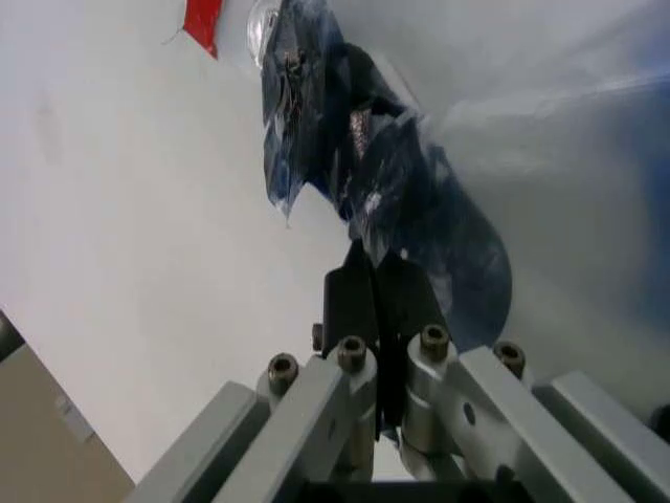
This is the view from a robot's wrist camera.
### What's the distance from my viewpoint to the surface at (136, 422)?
About 515 mm

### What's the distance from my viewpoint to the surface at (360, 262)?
About 122 mm

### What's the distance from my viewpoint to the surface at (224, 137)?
About 206 mm

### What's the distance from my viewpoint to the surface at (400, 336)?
About 96 mm

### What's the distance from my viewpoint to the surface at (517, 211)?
About 115 mm

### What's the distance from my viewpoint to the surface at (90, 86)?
About 261 mm

